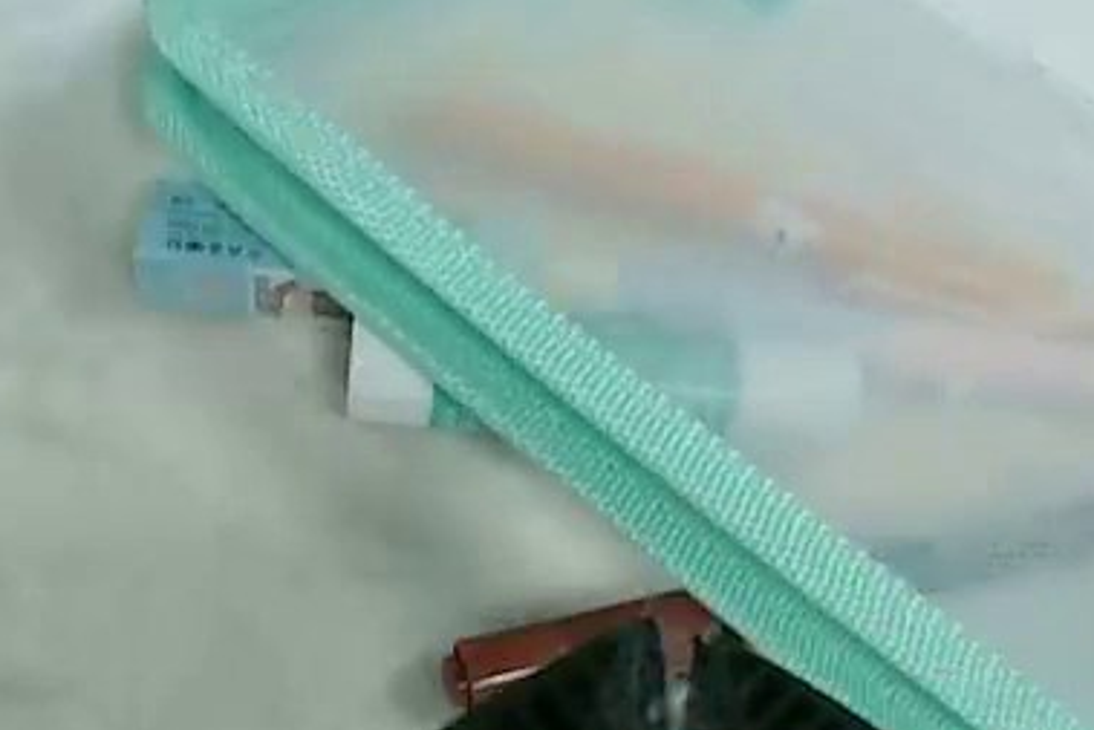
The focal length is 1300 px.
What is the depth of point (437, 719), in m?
0.191
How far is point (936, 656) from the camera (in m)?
0.180
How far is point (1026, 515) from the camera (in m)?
0.235
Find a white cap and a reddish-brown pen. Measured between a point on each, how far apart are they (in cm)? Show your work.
White cap: pixel (385, 390), depth ~ 19.4 cm
Reddish-brown pen: pixel (483, 665), depth ~ 18.5 cm
Difference across the image ~ 4.3 cm
Depth difference = 19.4 - 18.5 = 0.9 cm
Distance = sqrt(difference across the image**2 + depth difference**2) = sqrt(4.3**2 + 0.9**2) = 4.4 cm
